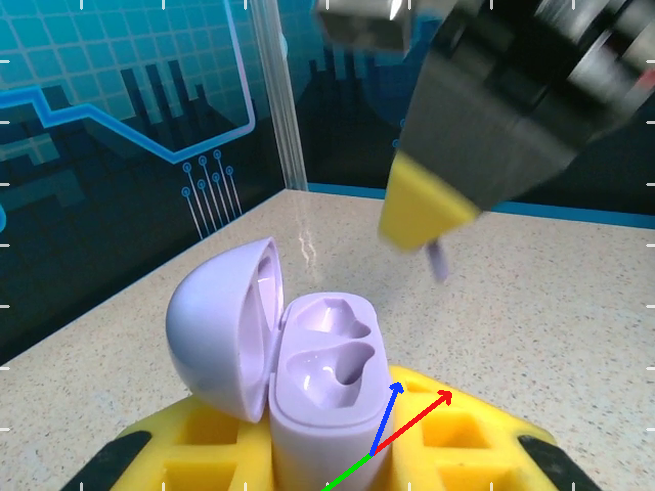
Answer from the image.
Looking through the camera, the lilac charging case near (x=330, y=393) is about 6.7 cm away.
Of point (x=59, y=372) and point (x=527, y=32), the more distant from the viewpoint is point (x=59, y=372).
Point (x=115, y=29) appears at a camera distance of 56.6 cm.
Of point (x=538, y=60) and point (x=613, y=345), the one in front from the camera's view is point (x=538, y=60).
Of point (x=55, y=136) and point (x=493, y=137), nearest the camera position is point (x=493, y=137).
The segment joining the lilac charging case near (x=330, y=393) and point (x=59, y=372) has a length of 51.9 cm.
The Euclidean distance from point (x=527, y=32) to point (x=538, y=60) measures 1.0 cm.
